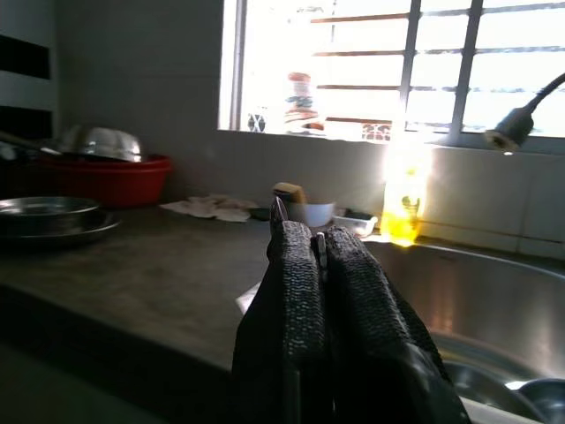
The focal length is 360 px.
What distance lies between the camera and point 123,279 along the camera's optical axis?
441 mm

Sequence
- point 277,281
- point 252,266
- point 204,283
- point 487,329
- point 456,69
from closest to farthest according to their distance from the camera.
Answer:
point 277,281 < point 204,283 < point 252,266 < point 487,329 < point 456,69

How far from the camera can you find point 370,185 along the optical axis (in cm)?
81.7

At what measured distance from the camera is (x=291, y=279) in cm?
6.7

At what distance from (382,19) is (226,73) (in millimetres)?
410

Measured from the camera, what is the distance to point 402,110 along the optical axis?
2.762 ft

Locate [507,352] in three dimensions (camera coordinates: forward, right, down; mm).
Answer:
(653, 408, 266)

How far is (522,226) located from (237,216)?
588mm

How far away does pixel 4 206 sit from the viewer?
23.25 inches

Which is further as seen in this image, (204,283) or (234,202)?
(234,202)

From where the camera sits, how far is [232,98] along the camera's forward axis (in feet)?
3.222

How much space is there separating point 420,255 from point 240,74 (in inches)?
25.85

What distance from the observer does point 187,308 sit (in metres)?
0.378

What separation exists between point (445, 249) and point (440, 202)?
0.106m

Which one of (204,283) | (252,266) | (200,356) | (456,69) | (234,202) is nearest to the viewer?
(200,356)

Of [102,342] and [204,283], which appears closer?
[102,342]

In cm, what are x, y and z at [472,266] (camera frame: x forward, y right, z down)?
(68.7, 36.3, 11.4)

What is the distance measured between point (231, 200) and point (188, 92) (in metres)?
0.325

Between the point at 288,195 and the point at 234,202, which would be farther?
the point at 234,202

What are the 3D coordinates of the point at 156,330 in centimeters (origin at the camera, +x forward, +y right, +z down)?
(33.2, -11.8, 11.5)

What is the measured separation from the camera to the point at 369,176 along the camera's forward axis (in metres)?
0.816

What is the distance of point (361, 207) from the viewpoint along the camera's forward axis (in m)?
0.831

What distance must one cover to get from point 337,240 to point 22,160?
1002 mm
